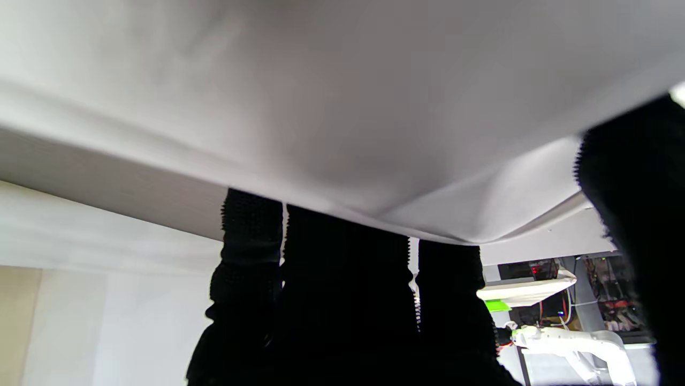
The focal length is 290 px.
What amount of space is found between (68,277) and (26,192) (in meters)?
0.086

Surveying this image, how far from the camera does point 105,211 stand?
1.018ft

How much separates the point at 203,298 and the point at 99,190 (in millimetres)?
202

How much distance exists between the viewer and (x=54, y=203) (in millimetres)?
275

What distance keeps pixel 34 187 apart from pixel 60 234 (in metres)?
0.050

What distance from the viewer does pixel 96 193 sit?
0.896ft

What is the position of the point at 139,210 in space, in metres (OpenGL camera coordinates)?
(-0.222, -0.022, -0.308)

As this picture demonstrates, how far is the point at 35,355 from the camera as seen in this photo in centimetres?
24.1

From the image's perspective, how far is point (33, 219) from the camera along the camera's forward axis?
0.261 meters

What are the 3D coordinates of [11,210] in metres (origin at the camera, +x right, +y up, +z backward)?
(-0.296, -0.018, -0.251)

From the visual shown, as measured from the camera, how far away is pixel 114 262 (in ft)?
1.028

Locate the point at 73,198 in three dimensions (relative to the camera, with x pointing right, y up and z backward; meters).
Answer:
(-0.270, -0.009, -0.282)

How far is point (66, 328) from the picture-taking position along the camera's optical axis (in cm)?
26.4

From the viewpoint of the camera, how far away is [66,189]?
10.32 inches

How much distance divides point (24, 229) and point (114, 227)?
0.231ft

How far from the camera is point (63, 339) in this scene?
0.855 feet

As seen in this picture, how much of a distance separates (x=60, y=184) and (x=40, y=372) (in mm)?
159

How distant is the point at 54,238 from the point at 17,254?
0.091 feet
